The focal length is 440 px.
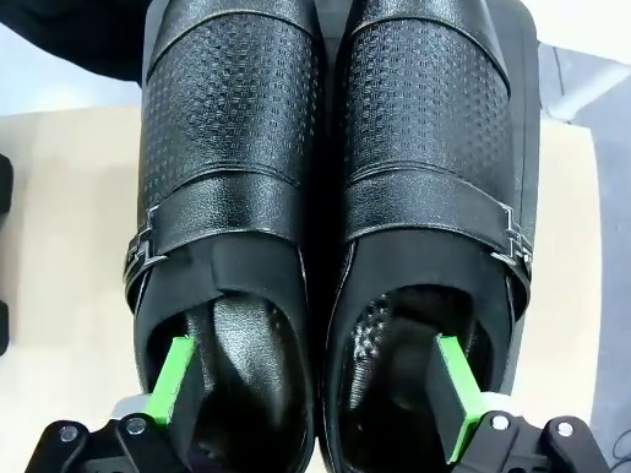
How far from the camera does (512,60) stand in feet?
0.665

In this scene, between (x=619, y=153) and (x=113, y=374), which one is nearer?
(x=113, y=374)

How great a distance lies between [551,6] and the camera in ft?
1.027

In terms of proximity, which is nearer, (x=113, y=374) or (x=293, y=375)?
(x=293, y=375)

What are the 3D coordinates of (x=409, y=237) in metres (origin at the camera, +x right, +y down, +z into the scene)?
(0.026, 0.000, 0.121)

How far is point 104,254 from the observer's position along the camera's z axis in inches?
12.19

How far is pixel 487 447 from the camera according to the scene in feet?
0.284

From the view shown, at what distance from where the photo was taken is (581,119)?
1.105 meters

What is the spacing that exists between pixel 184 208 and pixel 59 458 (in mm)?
79

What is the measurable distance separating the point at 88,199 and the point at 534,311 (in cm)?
35.0

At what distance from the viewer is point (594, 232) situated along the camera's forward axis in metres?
0.308

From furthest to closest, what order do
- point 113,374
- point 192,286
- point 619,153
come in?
point 619,153 > point 113,374 > point 192,286

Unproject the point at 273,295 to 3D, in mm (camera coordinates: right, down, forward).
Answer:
(-11, 16, 120)

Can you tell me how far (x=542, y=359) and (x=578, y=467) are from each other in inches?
9.96

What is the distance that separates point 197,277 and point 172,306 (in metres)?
0.012

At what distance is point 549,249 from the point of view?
30.4 centimetres

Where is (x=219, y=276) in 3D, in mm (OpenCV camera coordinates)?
(-26, 11, 118)

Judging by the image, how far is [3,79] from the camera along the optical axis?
1095mm

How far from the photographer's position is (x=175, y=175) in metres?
0.138

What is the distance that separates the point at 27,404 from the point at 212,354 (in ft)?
0.953

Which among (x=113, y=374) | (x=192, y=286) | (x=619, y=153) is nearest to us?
(x=192, y=286)

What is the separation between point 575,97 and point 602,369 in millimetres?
835
